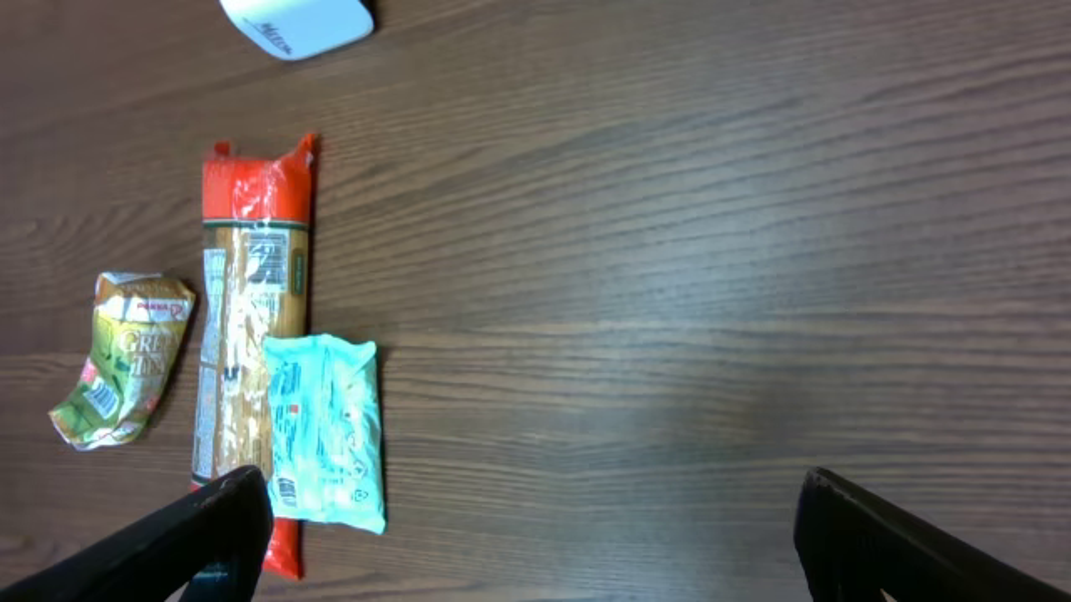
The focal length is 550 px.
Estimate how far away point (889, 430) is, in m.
0.283
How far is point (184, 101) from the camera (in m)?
0.445
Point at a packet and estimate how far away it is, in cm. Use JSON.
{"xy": [143, 303], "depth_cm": 39.4}
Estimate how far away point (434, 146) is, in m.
0.372
